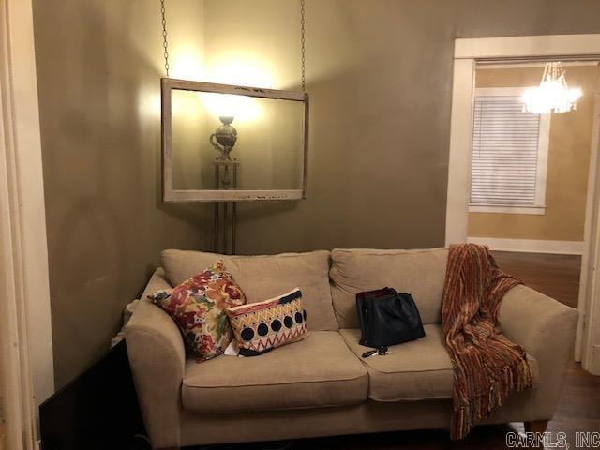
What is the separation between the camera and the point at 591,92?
6227 millimetres

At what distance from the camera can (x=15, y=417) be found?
4.88 ft

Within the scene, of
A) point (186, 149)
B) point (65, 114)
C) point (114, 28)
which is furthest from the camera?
point (186, 149)

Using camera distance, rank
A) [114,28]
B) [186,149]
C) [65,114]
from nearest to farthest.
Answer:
[65,114], [114,28], [186,149]

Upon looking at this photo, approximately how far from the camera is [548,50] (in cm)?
294

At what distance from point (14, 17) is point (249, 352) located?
1562 millimetres

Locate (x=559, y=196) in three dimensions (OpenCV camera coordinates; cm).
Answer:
(364, -40, 656)

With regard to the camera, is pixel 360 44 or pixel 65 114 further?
pixel 360 44

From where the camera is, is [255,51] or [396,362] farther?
[255,51]

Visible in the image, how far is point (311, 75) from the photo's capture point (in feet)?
10.2

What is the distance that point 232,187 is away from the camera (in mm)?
2998

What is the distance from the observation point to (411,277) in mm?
2594

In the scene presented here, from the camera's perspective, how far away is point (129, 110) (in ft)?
7.56

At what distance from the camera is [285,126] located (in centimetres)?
302

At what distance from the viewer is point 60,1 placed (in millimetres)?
1778

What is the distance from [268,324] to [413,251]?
103 centimetres

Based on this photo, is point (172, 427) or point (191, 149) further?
point (191, 149)

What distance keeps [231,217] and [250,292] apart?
3.02ft

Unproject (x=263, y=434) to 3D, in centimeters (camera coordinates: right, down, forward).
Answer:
(-16, 91, 202)

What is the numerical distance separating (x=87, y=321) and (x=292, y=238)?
1.54 meters

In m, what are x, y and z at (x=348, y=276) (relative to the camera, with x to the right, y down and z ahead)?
(0.27, 0.29, 2.61)

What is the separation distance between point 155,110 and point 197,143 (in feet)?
1.19

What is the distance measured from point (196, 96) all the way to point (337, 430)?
1.96 meters
